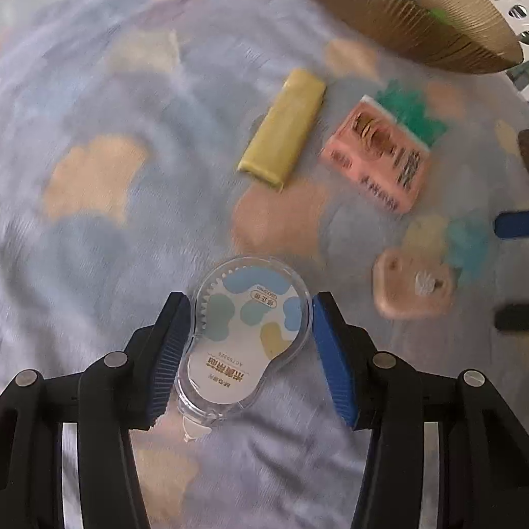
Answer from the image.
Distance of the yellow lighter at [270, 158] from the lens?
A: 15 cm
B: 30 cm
A
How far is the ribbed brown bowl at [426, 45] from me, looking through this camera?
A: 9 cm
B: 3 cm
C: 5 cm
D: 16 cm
D
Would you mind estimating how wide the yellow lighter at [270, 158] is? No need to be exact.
2 cm
